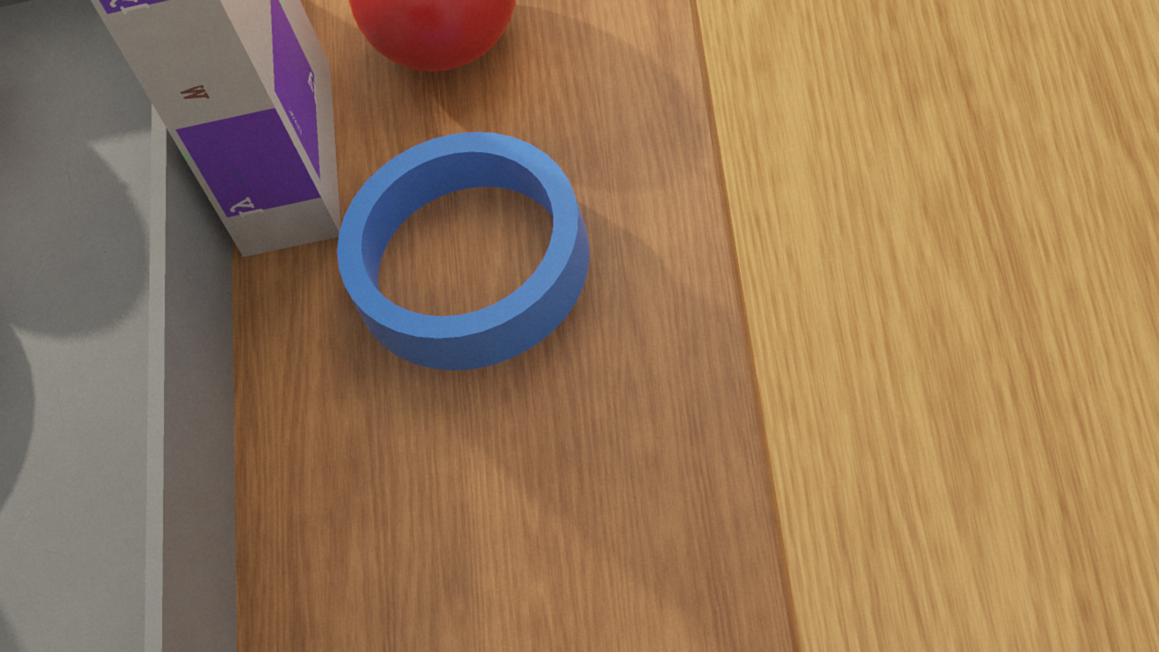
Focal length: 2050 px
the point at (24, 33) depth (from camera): 36 inches
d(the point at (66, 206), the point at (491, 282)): 8 inches
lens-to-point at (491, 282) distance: 32 inches
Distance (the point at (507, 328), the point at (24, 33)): 12 inches
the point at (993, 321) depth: 58 inches
